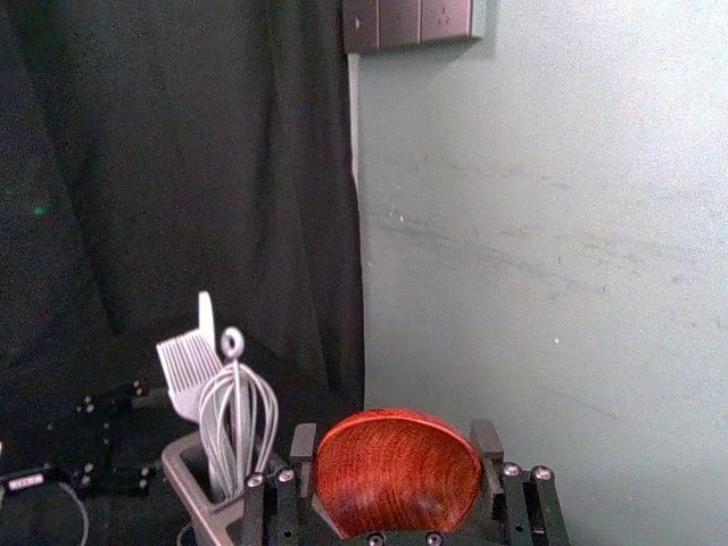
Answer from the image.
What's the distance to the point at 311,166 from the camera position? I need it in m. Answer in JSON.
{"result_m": 0.873}

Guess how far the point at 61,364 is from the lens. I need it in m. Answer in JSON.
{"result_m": 0.712}

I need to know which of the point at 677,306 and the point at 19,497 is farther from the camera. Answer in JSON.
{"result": "point at 677,306"}

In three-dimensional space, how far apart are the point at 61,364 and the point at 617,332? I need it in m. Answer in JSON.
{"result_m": 0.848}

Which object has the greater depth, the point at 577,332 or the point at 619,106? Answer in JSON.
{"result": "point at 577,332"}

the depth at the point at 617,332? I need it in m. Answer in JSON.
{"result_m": 0.627}

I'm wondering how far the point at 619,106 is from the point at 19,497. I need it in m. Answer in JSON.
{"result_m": 0.810}

